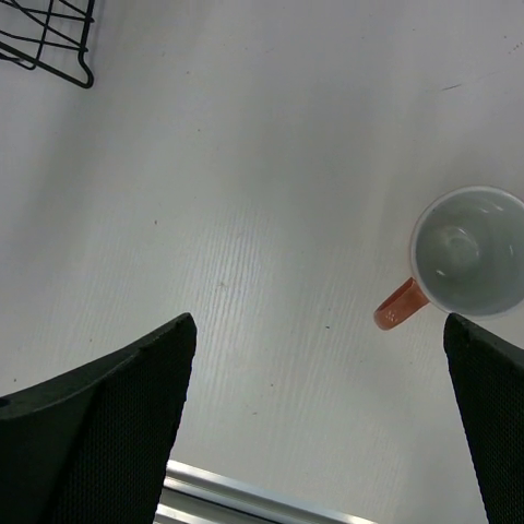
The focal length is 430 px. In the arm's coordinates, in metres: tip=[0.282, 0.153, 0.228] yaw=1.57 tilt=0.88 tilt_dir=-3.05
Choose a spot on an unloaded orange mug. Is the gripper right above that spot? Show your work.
Unloaded orange mug: at (479, 239)
Where the gripper would land: (348, 290)
Gap right in the image ≈ 0.107 m
Gap up in the image ≈ 0.041 m
Image right, in the arm's axes = (cos(yaw), sin(yaw)) = (cos(1.57), sin(1.57)) = (0.001, 1.000)
Image up, in the arm's axes = (-sin(yaw), cos(yaw)) = (-1.000, 0.001)
Move = gap right × image right + gap up × image up = 0.107 × (0.001, 1.000) + 0.041 × (-1.000, 0.001) = (-0.041, 0.107) m
Target = tip + move = (0.282, 0.153) + (-0.041, 0.107) = (0.241, 0.260) m
Length of the move = √((-0.041)² + 0.107²) = 0.115 m
Lined up (within 0.02 m)? 0.115 ≥ 0.02, so no
